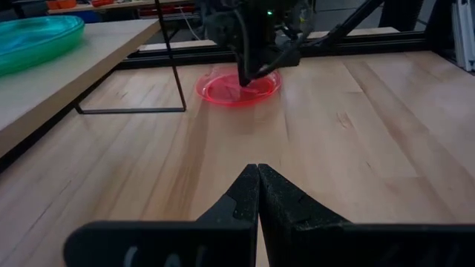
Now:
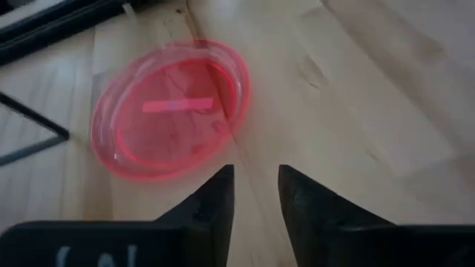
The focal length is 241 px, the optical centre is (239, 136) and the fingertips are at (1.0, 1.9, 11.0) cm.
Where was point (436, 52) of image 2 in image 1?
[426, 131]
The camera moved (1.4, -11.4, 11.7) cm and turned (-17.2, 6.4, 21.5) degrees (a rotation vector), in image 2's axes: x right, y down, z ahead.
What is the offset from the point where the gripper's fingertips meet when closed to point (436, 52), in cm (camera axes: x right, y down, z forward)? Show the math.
Same point in image 1: (426, 131)
Lens distortion: small
With the camera's turn undone = (426, 131) rotated by (17.2, -6.4, -21.5) degrees = (373, -6)
Shift in x = 373 - 436 = -63 px
Pixels from centre = 373 - 239 = 134 px
Depth = (focal length * move right - pixels from centre * move ahead) / shift = (241 * 1.4 - 134 * 11.7) / (-63) = (337.4 - 1567.8) / (-63) = -1230.4 / (-63) = 19.5 cm
Right of the camera: about 16.2 cm
Down from the camera: about -6.9 cm
Offset = (right, down, depth) - fingertips = (16.2, -6.9, 19.5) - (1.0, 1.9, 11.0) = (15.2, -8.8, 8.5) cm
Would closing now pinch that exact spot? no
